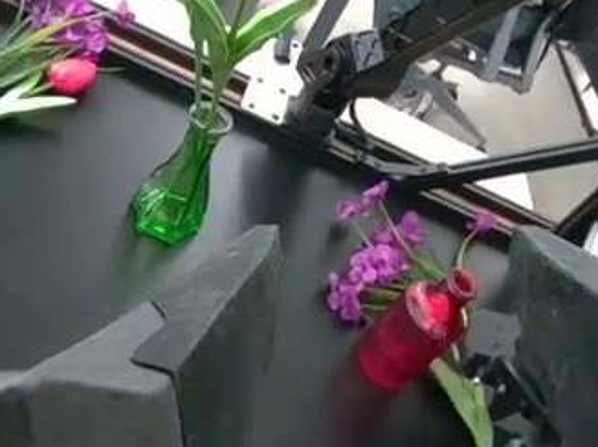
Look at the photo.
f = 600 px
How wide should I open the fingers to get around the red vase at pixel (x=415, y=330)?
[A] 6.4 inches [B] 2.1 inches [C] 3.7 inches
B
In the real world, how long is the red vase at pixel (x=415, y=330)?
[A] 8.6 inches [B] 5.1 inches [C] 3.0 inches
B
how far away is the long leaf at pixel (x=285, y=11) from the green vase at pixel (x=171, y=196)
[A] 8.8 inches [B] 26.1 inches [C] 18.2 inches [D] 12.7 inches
A
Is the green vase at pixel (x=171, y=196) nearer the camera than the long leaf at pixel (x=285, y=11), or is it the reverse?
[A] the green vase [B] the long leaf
B
